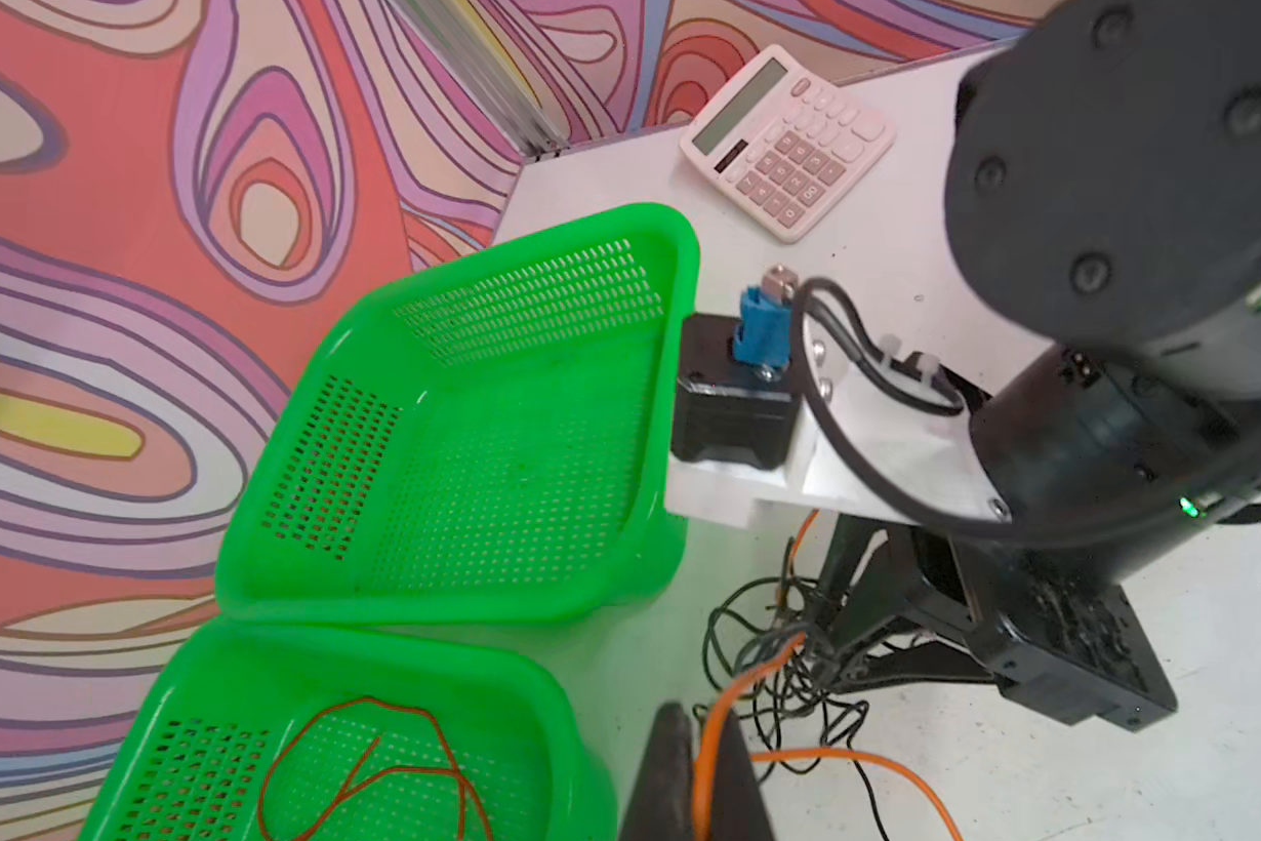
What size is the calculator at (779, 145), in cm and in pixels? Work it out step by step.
Real size ≈ 12.0 cm
Edge pixels: (733, 200), (832, 85)
Size in pixels = √((832 − 733)² + (200 − 85)²) = 152 px
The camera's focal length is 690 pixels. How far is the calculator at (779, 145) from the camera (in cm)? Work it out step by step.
Distance = focal length × real size / size in pixels = 690 × 12.0 / 152 = 54.5 cm
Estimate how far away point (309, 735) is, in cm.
51.1
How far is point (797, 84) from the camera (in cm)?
57.0
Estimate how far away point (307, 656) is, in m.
0.452
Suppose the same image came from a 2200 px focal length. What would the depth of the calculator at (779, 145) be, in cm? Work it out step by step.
Distance = focal length × real size / size in pixels = 2200 × 12.0 / 152 = 173.7 cm
